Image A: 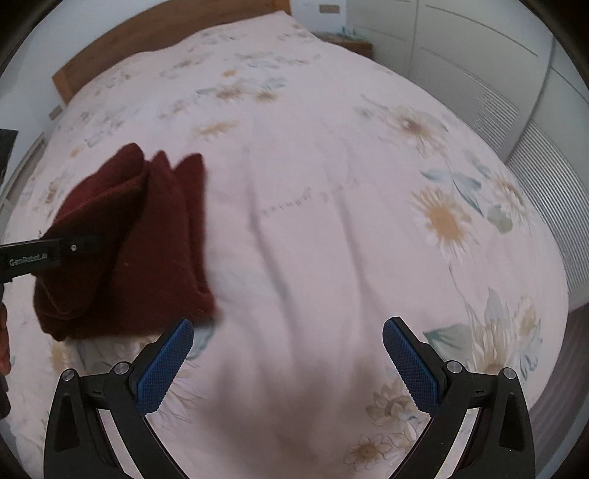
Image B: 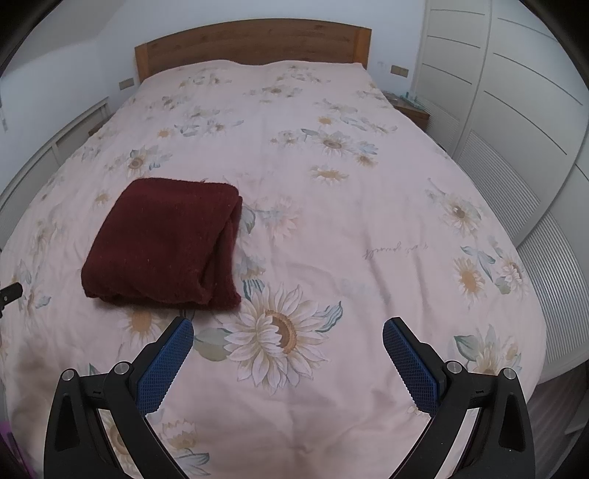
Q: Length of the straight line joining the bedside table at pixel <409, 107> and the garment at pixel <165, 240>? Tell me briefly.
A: Approximately 186.4 cm.
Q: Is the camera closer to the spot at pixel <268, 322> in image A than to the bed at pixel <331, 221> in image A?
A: yes
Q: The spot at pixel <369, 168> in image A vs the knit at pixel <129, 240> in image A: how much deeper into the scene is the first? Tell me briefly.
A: Approximately 5.9 cm.
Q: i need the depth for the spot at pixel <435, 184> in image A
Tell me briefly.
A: Somewhere near 23.9 cm.
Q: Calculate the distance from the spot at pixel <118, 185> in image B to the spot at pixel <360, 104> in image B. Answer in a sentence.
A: My estimate is 101.1 cm.
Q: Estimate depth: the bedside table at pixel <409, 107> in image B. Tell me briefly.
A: Roughly 132.0 cm from the viewpoint.
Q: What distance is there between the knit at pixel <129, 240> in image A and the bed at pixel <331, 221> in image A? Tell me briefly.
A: Just about 21.0 cm.
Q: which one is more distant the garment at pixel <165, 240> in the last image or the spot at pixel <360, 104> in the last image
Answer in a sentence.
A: That would be the spot at pixel <360, 104> in the last image.
